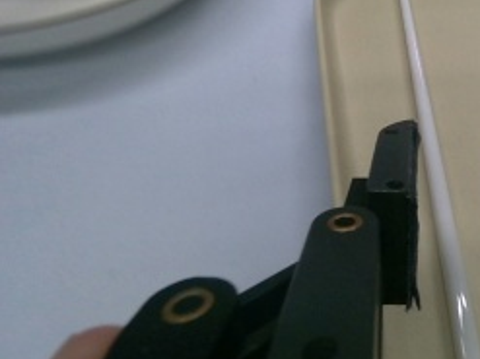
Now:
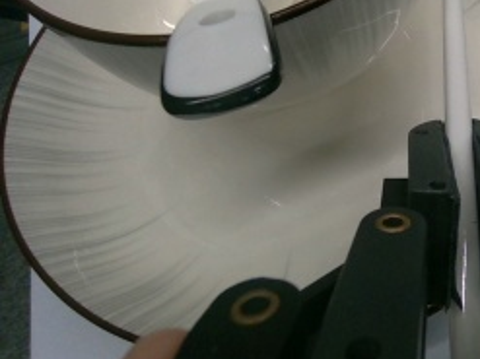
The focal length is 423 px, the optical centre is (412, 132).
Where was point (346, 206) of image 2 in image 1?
[9, 17]
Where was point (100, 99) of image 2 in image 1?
out of view
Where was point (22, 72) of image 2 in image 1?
out of view
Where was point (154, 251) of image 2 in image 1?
out of view
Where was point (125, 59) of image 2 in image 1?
out of view
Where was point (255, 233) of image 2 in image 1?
out of view
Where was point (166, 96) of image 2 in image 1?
out of view
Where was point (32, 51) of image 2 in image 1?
out of view
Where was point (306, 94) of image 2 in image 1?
out of view
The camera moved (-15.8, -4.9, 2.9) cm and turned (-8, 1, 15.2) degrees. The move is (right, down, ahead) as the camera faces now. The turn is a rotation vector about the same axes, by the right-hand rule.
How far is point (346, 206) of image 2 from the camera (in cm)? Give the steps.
Same point in image 1: (9, 17)
Lens distortion: small
Without the rotation = (9, 17) rotated by (8, -1, -15.2) degrees = (-43, 68)
Disparity in x = -43 - 346 = -389 px
Pixels from centre = -43 - 412 = -455 px
Depth = (focal length * move right - pixels from centre * move ahead) / disparity = (423 * (-15.8) - (-455) * 2.9) / (-389) = (-6683.4 - (-1319.5)) / (-389) = -5363.9 / (-389) = 13.8 cm
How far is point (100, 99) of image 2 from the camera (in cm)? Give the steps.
Same point in image 1: out of view, so can't triangulate
Estimated depth: about 15.1 cm
